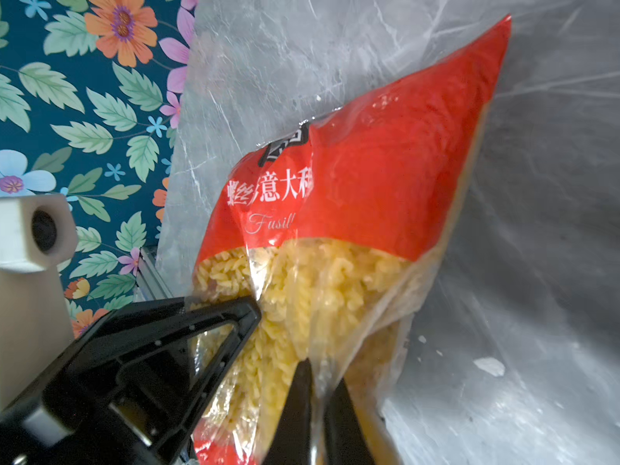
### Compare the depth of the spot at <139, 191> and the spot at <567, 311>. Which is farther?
I think the spot at <139, 191>.

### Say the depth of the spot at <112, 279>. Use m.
The camera is 0.520 metres from the spot at <112, 279>.

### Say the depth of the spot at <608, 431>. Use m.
I'd say 0.111 metres.

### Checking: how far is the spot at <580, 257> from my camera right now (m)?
It's about 0.116 metres away.

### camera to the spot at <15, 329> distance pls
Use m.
0.115 metres or so.

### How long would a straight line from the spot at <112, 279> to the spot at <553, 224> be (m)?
Looks like 0.646 metres.

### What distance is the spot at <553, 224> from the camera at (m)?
I'd say 0.122 metres.

